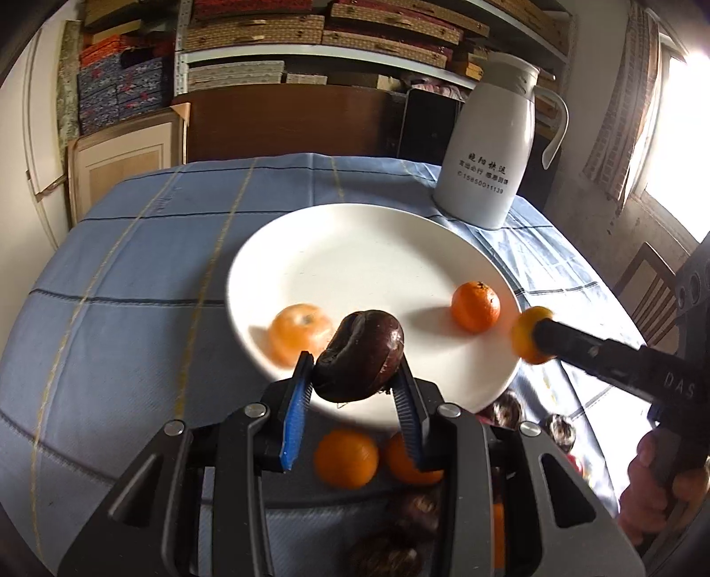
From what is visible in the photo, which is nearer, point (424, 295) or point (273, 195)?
point (424, 295)

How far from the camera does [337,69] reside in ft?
2.90

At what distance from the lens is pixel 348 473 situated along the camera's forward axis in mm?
117

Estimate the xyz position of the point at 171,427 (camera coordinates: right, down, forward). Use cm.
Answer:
(-5.4, 4.0, 6.1)

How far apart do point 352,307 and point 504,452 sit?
0.18m

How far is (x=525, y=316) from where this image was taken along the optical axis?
0.14 m

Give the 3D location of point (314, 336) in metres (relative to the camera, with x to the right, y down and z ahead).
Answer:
(-0.022, 0.027, 0.168)

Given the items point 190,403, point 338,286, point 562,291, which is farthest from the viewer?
point 562,291

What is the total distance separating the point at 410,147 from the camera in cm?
100.7

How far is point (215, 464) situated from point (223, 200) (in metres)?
0.39

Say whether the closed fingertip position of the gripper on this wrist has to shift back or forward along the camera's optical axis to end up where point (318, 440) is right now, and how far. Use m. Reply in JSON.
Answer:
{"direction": "forward", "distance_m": 0.026}

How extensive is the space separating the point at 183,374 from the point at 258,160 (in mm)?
452

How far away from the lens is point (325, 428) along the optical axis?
0.16 m

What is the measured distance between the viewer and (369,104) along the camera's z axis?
92.2 cm

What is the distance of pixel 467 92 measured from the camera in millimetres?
992

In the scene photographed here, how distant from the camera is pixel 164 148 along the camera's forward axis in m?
0.77

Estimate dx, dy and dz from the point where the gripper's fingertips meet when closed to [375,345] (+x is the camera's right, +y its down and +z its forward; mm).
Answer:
(9, -15, -30)

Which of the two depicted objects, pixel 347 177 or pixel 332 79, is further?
pixel 332 79

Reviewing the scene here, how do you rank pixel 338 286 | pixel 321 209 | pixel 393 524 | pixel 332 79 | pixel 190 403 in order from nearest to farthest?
pixel 393 524, pixel 190 403, pixel 338 286, pixel 321 209, pixel 332 79

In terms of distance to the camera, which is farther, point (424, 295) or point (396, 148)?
point (396, 148)

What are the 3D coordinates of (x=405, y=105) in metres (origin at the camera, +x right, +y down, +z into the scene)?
(0.220, -0.750, 0.894)

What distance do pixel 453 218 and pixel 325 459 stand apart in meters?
0.40

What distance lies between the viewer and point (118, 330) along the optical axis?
0.587ft

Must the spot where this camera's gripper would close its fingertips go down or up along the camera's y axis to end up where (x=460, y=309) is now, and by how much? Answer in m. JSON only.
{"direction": "up", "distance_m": 0.021}

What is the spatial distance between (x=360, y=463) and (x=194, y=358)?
0.471 feet

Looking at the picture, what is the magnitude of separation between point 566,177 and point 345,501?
171.9cm

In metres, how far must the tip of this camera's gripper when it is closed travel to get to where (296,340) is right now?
0.05
